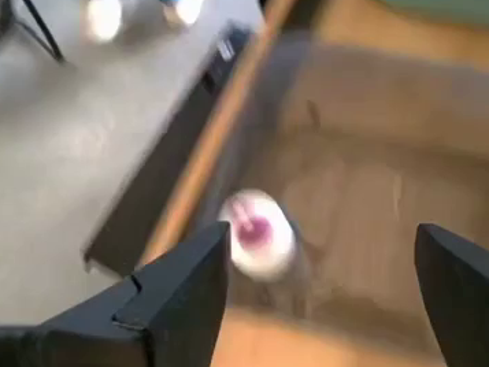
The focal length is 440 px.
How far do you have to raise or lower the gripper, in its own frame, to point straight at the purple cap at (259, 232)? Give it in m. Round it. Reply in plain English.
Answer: The gripper's vertical error to the purple cap at (259, 232), expressed in its own frame, is 0.03 meters down.
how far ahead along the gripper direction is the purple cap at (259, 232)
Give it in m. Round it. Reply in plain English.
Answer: Along where the gripper points, the separation between its tips and the purple cap at (259, 232) is 0.06 meters.
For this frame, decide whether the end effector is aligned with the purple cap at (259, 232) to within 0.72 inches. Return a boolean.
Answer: False
